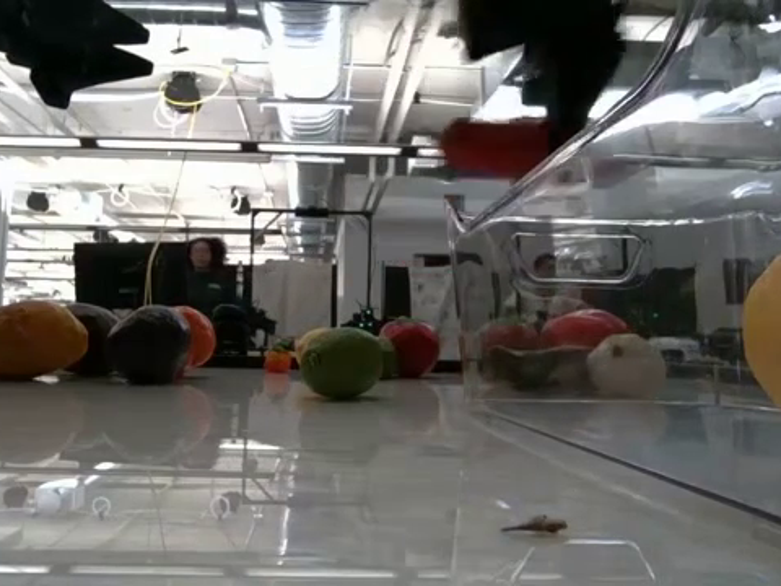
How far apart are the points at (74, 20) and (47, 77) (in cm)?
9.8
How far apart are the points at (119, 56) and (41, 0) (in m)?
0.092
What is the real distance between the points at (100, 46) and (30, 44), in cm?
5.4
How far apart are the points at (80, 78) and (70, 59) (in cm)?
1.8
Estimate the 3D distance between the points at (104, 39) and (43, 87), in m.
0.103
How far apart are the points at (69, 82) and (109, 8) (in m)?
0.083
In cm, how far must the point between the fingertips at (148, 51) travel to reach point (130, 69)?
2.8
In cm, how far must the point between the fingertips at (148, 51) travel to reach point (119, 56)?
3.5
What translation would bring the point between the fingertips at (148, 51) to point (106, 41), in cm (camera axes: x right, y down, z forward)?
-2.0, 0.8, -3.5
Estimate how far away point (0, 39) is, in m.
0.393
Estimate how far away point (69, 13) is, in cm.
38.5
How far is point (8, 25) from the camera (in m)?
0.388
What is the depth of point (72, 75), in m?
0.443
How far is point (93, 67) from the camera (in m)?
0.446
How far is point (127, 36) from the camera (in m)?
0.401
